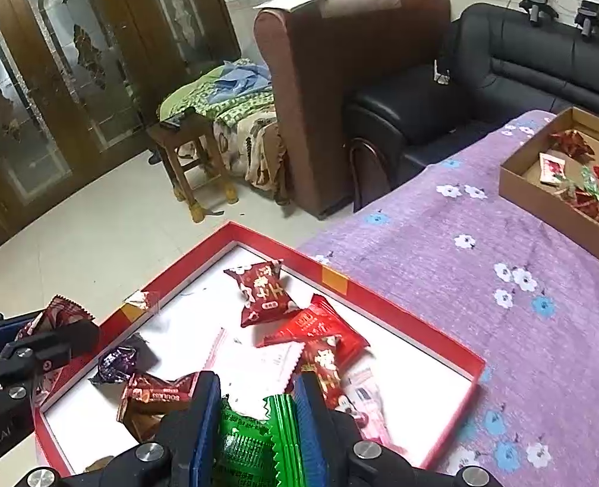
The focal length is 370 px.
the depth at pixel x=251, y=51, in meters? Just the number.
2.909

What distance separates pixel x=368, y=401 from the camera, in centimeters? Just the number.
21.2

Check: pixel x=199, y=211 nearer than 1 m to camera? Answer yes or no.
No

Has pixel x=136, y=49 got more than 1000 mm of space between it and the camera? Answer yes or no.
Yes

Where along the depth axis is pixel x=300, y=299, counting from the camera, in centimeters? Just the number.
30.2

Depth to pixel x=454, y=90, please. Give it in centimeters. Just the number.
128.8

